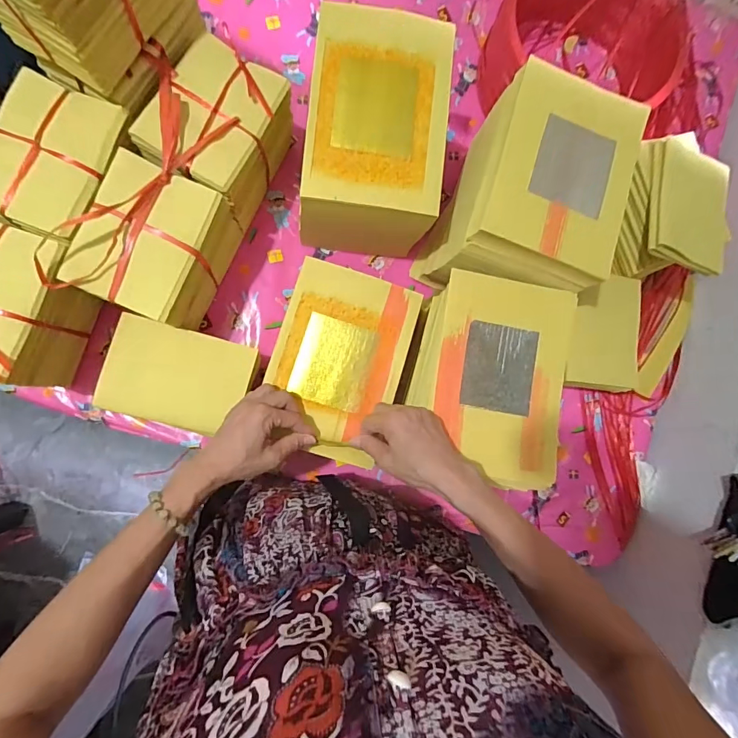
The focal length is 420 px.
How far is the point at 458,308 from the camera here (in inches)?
20.41

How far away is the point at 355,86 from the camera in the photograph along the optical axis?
48.0 cm

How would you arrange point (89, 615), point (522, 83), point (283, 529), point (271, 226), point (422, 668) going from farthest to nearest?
point (271, 226) > point (522, 83) > point (283, 529) > point (89, 615) > point (422, 668)

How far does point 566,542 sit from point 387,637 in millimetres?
499

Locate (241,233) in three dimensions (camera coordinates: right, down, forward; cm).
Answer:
(-18.0, -19.1, 59.5)

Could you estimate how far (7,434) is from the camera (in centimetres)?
119.6

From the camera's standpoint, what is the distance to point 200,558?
1.413 ft

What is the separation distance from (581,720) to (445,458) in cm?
23.3

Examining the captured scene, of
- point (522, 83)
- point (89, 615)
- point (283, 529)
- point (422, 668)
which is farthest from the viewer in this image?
point (522, 83)

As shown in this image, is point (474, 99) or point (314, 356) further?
point (474, 99)

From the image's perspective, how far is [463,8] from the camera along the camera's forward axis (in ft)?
2.289

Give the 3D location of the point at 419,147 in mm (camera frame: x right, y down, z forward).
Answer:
(59, -257, 491)

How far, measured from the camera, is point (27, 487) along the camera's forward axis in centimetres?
119.5

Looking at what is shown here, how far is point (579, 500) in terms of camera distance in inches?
25.68

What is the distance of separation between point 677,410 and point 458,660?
0.598 meters

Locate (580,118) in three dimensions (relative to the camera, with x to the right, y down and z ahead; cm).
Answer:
(25.5, -30.3, 51.1)

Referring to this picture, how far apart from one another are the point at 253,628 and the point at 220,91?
552 mm

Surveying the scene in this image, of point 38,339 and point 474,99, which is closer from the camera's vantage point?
point 38,339

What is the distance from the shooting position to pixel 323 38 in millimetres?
480

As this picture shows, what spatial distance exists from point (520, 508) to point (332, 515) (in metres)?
0.346

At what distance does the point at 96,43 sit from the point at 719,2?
3.325ft

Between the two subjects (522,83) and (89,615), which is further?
(522,83)

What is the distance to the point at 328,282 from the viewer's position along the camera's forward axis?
53.4 cm
